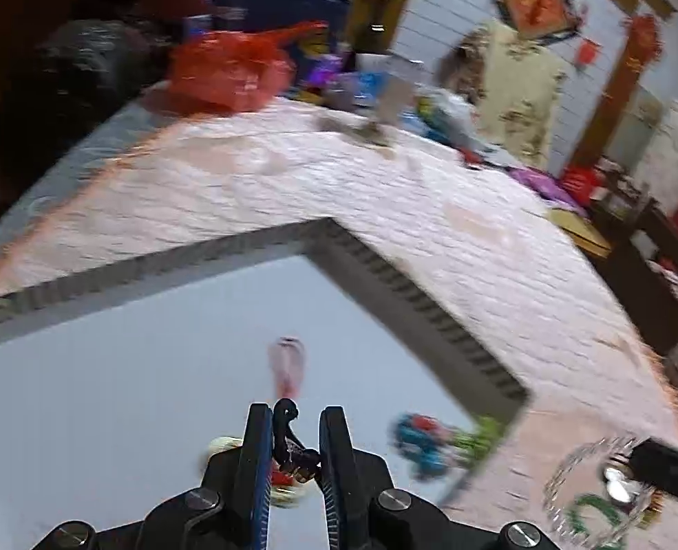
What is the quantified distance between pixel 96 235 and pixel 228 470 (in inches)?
11.47

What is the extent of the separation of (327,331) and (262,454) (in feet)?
0.72

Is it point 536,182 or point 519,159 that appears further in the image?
point 519,159

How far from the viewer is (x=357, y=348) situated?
0.31m

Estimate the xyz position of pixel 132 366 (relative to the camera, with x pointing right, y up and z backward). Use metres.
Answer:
(-0.121, -0.052, -0.224)

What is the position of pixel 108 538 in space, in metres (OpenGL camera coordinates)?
(-0.043, -0.050, -0.060)

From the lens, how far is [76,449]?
0.17 meters

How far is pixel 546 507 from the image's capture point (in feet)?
0.81

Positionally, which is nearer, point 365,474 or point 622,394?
point 365,474

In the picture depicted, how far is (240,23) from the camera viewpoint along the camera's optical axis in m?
0.73

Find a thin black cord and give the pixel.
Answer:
[287,430]

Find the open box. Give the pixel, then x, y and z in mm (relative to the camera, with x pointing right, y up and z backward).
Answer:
[409, 298], at (57, -18, -340)

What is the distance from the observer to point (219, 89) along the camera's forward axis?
23.87 inches

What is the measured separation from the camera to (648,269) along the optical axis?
3.129 ft

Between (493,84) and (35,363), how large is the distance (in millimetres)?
3149

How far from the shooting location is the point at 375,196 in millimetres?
551

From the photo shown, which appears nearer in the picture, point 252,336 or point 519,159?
point 252,336

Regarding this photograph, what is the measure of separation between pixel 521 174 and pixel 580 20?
1541 mm

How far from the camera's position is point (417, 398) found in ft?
0.95
